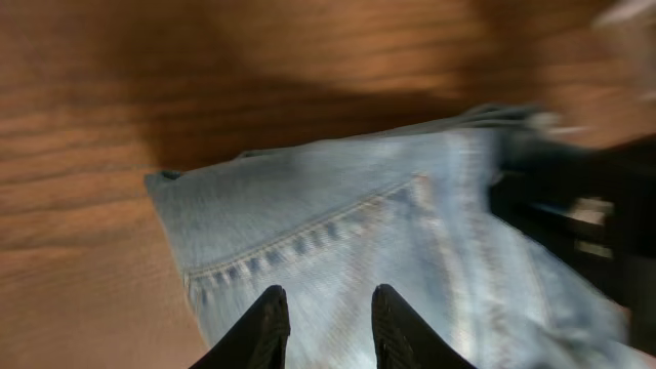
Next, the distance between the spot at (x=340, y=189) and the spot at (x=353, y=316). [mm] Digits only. 78
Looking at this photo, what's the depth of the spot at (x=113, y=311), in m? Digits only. 0.171
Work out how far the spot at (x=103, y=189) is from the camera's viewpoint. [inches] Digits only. 6.5
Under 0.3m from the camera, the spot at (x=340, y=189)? yes
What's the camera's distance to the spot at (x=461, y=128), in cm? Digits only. 20.0
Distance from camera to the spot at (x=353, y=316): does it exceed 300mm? no
